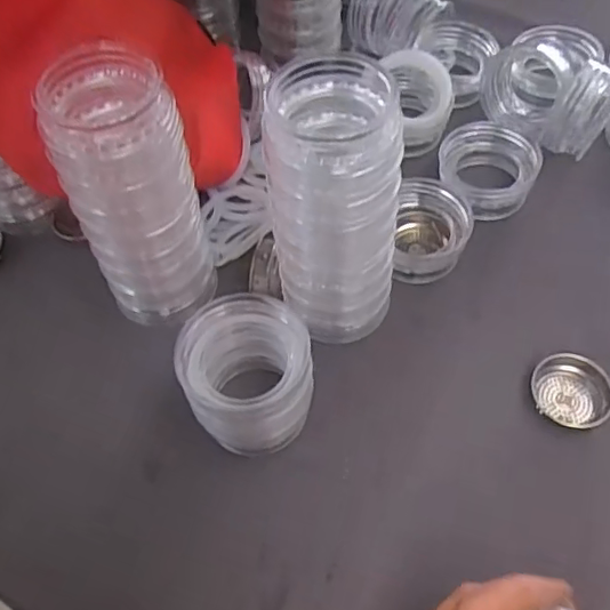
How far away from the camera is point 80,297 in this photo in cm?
48.1

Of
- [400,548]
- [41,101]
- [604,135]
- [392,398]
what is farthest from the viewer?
[604,135]

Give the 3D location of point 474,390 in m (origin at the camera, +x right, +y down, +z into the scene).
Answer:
(0.100, 0.050, 0.378)

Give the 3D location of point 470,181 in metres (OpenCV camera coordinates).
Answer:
(0.121, -0.091, 0.472)

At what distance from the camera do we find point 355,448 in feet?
1.21

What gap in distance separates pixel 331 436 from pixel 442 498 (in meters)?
0.07

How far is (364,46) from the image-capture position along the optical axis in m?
0.54

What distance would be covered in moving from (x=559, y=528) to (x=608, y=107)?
29.0 centimetres

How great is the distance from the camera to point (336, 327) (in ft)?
1.32

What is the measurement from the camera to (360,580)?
0.33m

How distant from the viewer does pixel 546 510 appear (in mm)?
353

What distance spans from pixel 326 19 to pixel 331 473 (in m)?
0.36

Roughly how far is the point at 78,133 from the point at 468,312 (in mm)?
255

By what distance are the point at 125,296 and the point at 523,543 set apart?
0.923 feet

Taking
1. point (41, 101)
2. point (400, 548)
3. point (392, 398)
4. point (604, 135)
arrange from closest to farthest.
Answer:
point (41, 101) → point (400, 548) → point (392, 398) → point (604, 135)

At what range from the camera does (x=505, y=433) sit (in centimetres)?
36.6

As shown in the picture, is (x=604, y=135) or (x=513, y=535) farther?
(x=604, y=135)

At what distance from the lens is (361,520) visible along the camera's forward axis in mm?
346

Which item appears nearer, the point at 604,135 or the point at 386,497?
the point at 386,497

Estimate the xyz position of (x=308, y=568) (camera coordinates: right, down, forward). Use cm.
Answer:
(0.2, 13.7, 33.3)

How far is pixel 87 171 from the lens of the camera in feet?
1.06

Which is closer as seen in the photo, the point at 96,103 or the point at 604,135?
the point at 96,103

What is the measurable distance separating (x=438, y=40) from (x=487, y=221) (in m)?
0.18
